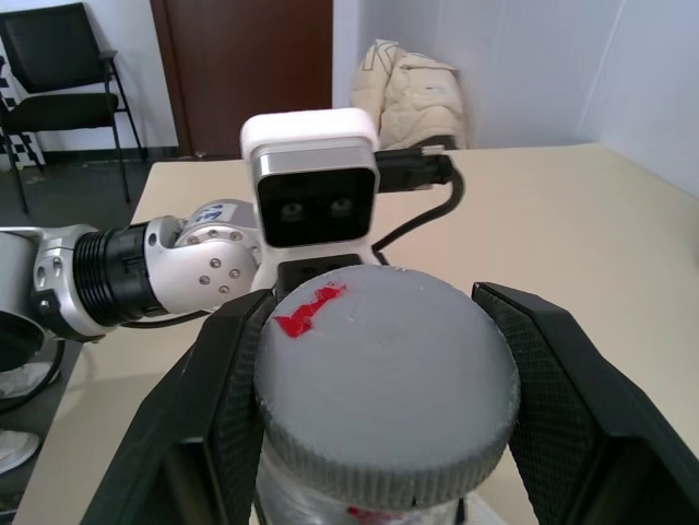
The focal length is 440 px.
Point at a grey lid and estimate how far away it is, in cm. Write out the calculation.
Location: (389, 404)
Edges: (256, 387), (518, 387)
Apparent size = 518 - 256 = 262 px
True size ≈ 4.6 cm
Distance = focal length · true size / apparent size = 440 · 4.6 / 262 = 7.7 cm
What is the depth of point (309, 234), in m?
0.162
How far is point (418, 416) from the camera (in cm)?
7.1
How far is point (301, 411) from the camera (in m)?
0.072
